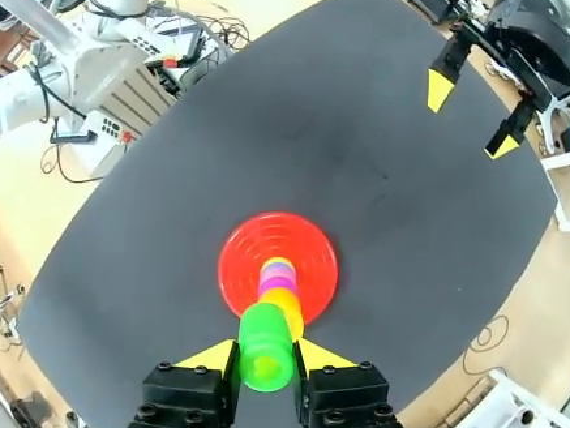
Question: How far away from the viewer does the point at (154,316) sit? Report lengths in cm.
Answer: 39.2 centimeters

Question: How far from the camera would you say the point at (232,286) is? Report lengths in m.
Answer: 0.375 meters

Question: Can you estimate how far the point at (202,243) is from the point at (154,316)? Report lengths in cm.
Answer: 15.1 centimeters

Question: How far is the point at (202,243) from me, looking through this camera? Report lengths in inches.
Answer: 15.7 inches

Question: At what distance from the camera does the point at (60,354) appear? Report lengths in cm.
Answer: 38.9 centimeters

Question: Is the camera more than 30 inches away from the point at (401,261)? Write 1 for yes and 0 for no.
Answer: 0

